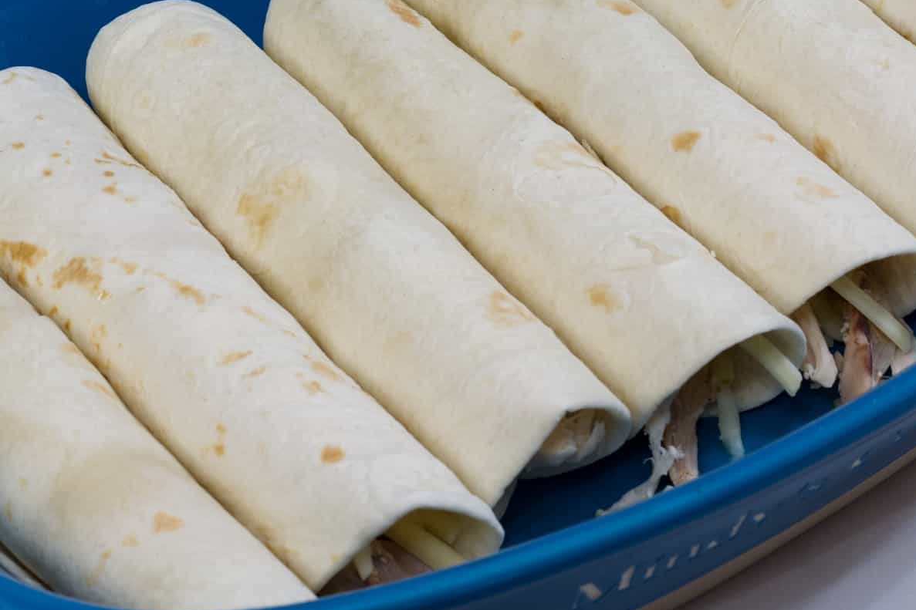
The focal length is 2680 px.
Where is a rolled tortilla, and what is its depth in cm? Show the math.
Pixel: (346, 249)
Opposite edges: (115, 22), (583, 461)
Size in the image = √((583 - 115)² + (461 - 22)²) = 642 px
Physical size ≈ 15.0 cm
Distance = focal length × physical size / size in the image = 2680 × 15.0 / 642 = 62.6 cm
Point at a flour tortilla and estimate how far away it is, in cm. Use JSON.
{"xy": [520, 187], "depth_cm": 63.8}
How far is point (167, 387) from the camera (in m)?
0.60
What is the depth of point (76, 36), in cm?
68.9
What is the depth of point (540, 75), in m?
0.67
